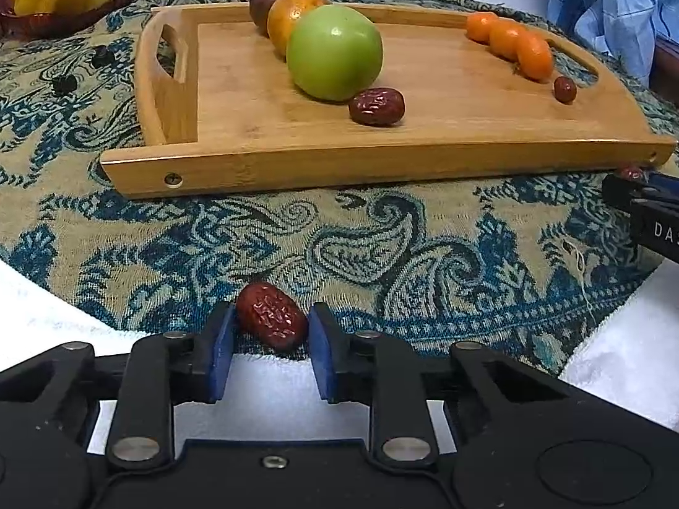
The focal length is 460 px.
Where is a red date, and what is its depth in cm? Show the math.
Position in the image: (271, 324)
Opposite edges: (257, 340), (285, 294)
Size in the image = sqrt((285 - 257)^2 + (340 - 294)^2) = 54 px
Actual size: about 1.8 cm
Distance = focal length * actual size / size in the image = 460 * 1.8 / 54 = 15.3 cm
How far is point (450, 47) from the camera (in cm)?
38.1
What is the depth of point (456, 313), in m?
0.181
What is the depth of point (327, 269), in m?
0.191
